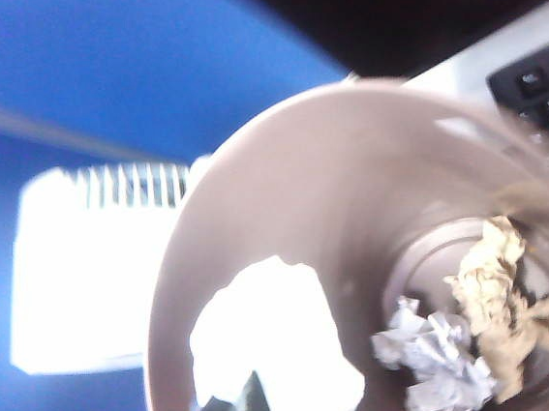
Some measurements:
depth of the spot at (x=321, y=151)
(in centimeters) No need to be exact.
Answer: Approx. 24 cm.
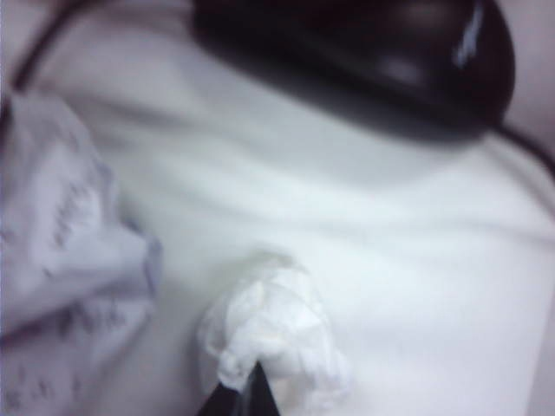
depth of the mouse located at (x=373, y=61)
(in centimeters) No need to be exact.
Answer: Approx. 11 cm.
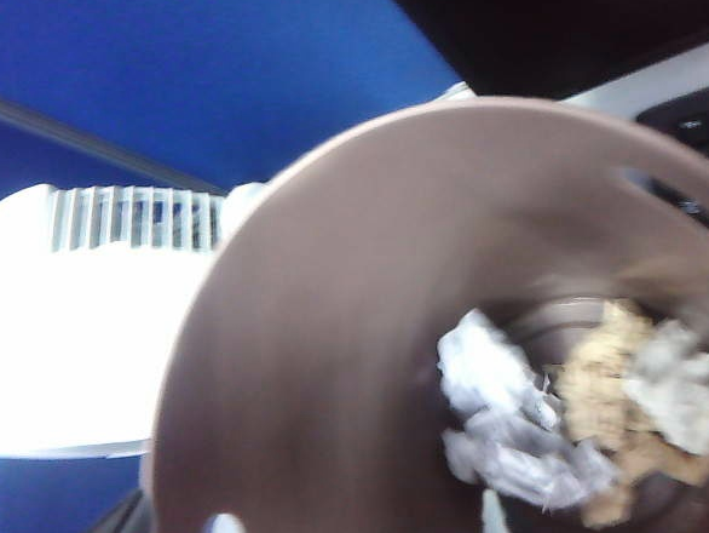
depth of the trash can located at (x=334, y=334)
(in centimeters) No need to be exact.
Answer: Approx. 26 cm.
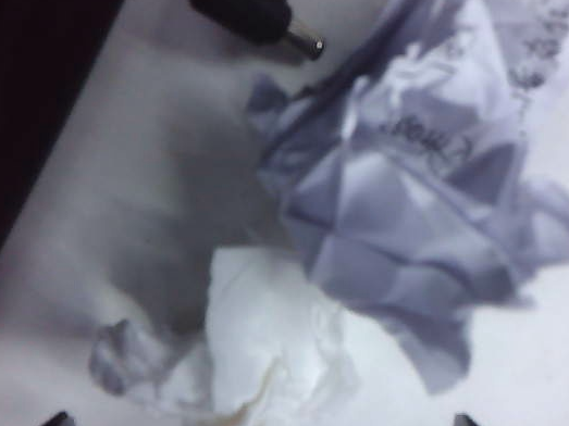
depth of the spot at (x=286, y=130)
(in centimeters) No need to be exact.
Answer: Approx. 8 cm.
